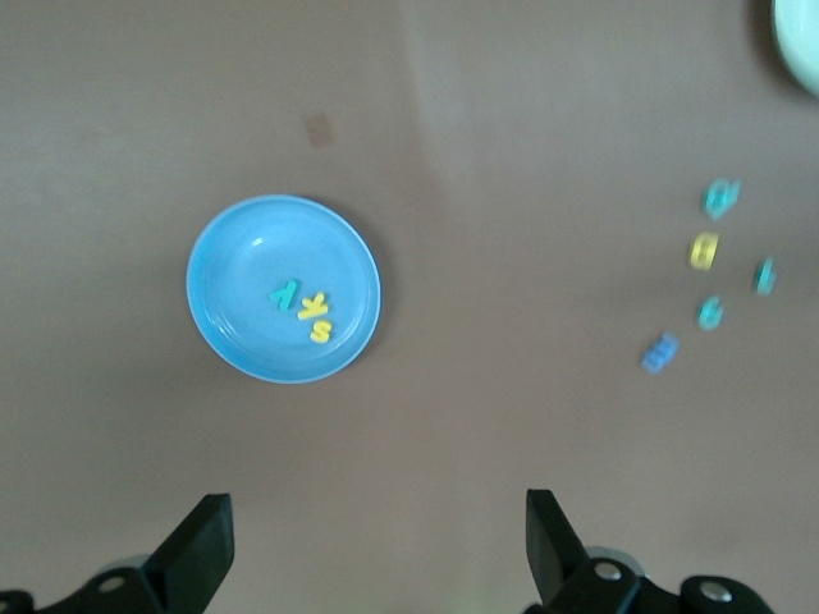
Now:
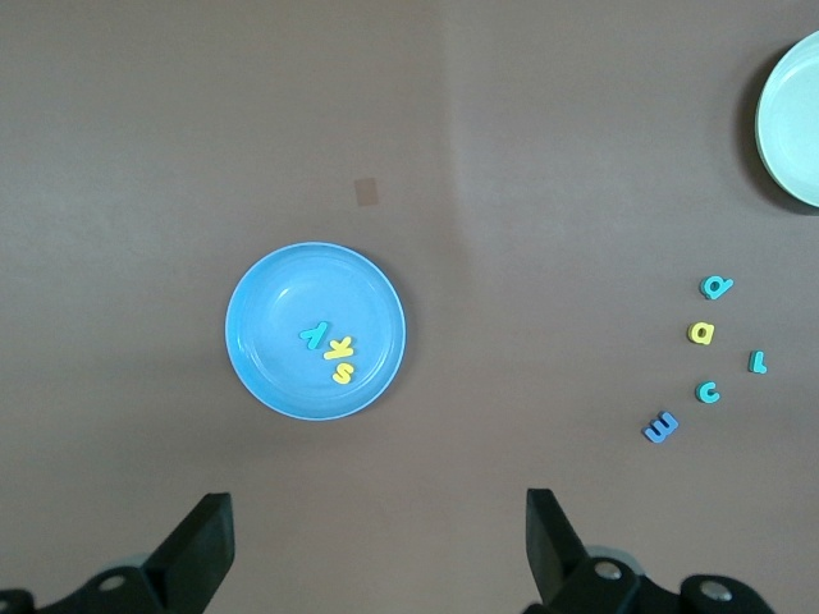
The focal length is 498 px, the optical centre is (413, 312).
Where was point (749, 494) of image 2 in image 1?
[751, 409]
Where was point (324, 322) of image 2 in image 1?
[293, 281]
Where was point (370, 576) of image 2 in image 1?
[375, 520]
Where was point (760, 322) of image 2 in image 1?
[769, 232]
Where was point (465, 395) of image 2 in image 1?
[451, 341]
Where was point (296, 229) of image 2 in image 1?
[246, 181]
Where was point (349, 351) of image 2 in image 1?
[324, 308]
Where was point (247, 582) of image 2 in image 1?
[257, 536]
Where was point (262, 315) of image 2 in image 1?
[225, 280]
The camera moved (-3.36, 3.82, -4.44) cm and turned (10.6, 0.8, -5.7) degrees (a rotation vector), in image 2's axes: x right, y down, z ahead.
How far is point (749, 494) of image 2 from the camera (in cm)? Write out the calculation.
In image 1: (751, 409)
Lens distortion: small
Without the rotation = (751, 409) rotated by (-10.6, -0.8, 5.7) degrees = (745, 543)
Shift in y = 543 - 494 = 49 px
Pixels from centre = 543 - 312 = 231 px
Depth = (focal length * move down - pixels from centre * move ahead) / shift = (498 * 3.82 - 231 * (-4.44)) / 49 = (1902.36 - (-1025.64)) / 49 = 2928 / 49 = 59.8 cm
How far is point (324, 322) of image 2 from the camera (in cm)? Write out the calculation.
In image 1: (293, 281)
Lens distortion: small
Without the rotation = (293, 281) rotated by (-10.6, -0.8, 5.7) degrees = (284, 361)
Shift in x = 284 - 324 = -40 px
Pixels from centre = 284 - 413 = -129 px
Depth = (focal length * move right - pixels from centre * move ahead) / shift = (498 * (-3.36) - (-129) * (-4.44)) / (-40) = (-1673.28 - 572.76) / (-40) = -2246.04 / (-40) = 56.2 cm
